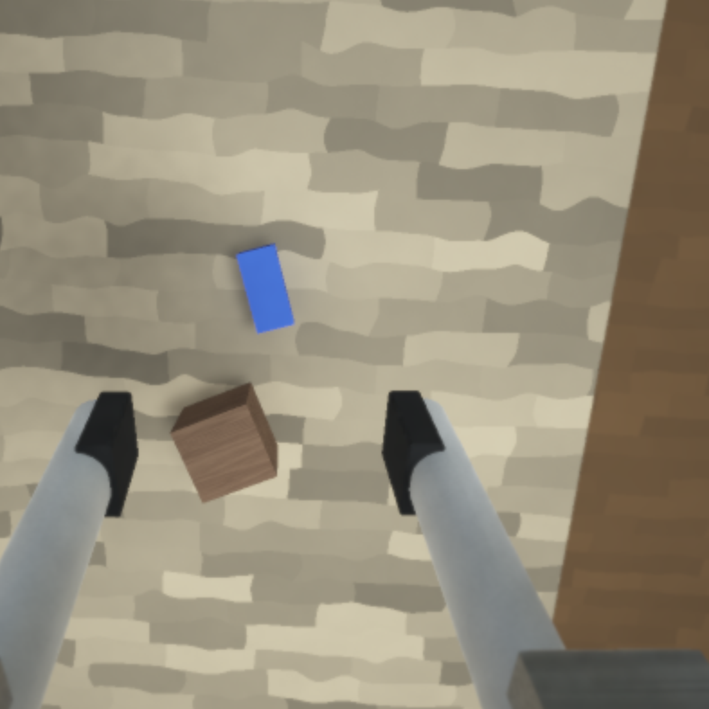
**Where does the cube at pixel (225, 443) sit laterally compared with the fingertips? Tell me briefly.**
Best guess: 21 mm left.

**How far sideways, vertically and forward or back is the point at (598, 117) from the tool tip? Tell me briefly.**
Roughly 200 mm right, 42 mm up and 261 mm forward.

**closest to fingertips? the point at (488, 452) / the block at pixel (265, 288)
Tell me briefly.**
Pretty sure it's the block at pixel (265, 288).

**Robot self-check: advance 300 mm in gripper direction; still short of the cube at pixel (225, 443)? Return a boolean.**
False

